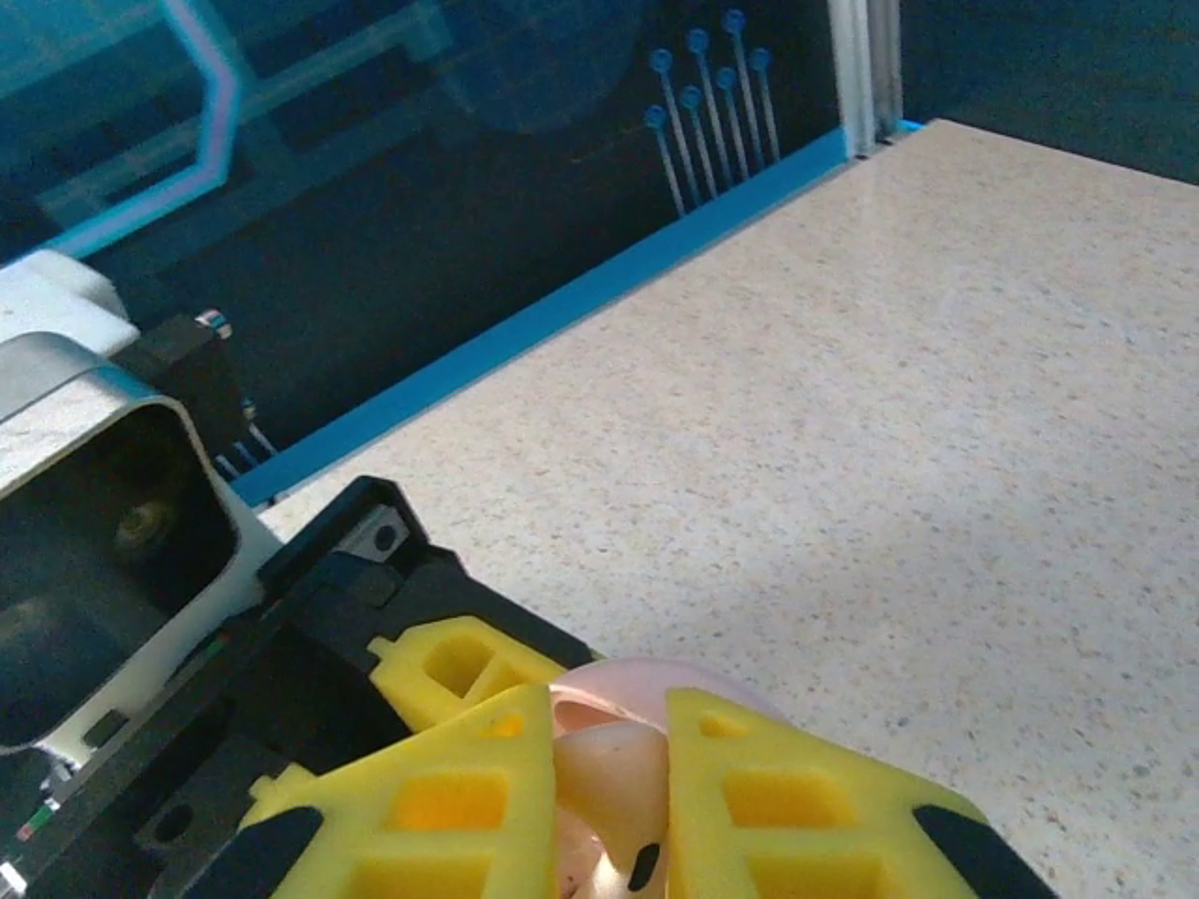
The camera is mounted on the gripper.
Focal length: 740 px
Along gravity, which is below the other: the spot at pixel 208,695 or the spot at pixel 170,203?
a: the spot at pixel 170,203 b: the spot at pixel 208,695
a: the spot at pixel 170,203
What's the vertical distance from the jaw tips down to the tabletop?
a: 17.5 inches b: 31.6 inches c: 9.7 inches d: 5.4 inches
c: 9.7 inches
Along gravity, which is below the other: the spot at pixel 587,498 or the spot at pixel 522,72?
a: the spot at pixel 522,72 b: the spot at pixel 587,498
b: the spot at pixel 587,498
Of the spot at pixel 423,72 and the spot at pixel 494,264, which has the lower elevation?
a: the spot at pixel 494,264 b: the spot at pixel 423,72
a: the spot at pixel 494,264
